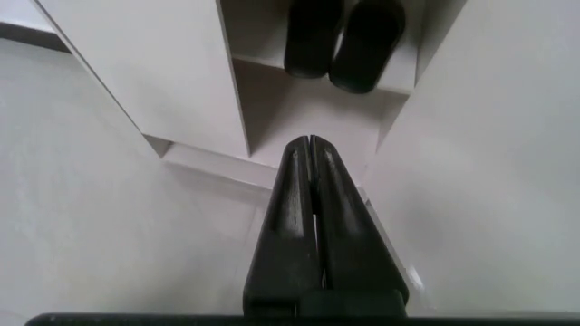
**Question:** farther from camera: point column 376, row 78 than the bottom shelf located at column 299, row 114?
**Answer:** no

